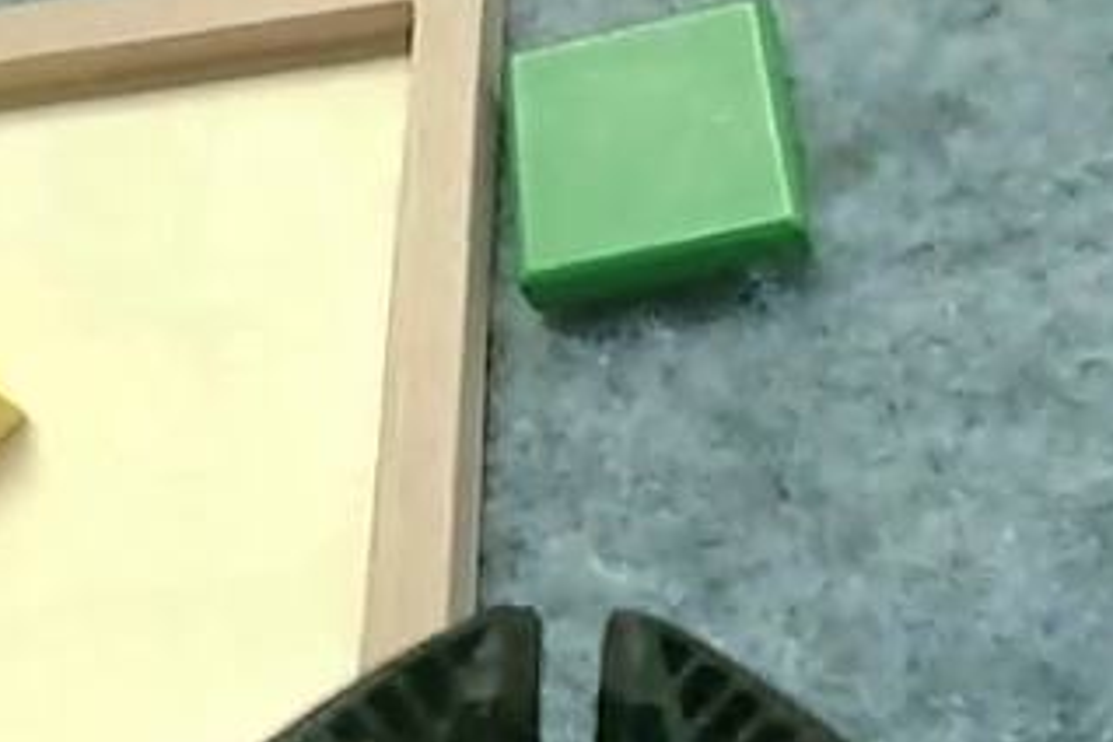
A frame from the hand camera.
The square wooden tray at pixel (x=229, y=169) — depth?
8.4 inches
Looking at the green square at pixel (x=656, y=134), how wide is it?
1.4 inches
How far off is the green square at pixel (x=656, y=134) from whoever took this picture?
7.5 inches
